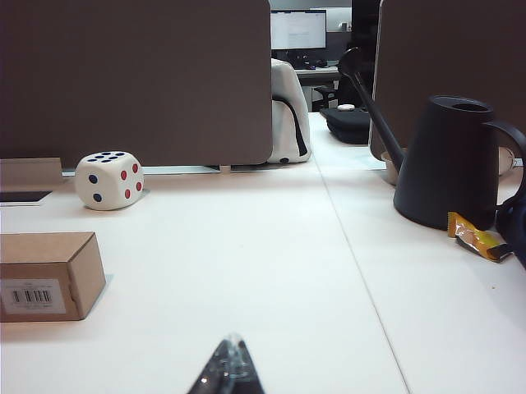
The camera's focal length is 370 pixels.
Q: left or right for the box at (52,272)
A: I'd say left.
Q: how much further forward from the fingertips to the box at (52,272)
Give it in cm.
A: About 19.6 cm along the axis.
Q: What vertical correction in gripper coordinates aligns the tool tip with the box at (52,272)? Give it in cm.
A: It's 16.4 cm down in the gripper's frame.
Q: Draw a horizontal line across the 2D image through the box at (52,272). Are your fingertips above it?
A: No.
